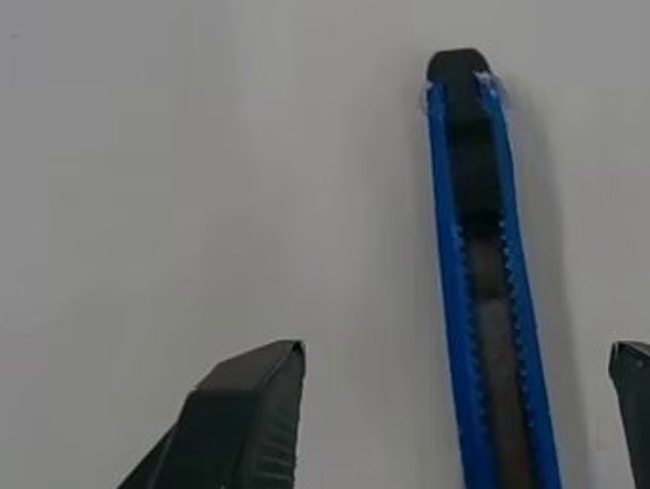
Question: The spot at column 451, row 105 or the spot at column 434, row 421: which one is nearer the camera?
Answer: The spot at column 434, row 421 is nearer.

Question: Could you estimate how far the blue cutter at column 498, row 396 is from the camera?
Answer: I'd say 120 millimetres.

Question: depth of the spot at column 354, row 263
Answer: It's about 136 millimetres away.

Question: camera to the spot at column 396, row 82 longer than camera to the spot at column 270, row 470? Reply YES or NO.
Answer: YES

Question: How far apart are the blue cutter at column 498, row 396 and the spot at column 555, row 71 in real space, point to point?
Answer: I'd say 69 millimetres.

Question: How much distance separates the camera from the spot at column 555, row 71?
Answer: That's 149 millimetres.

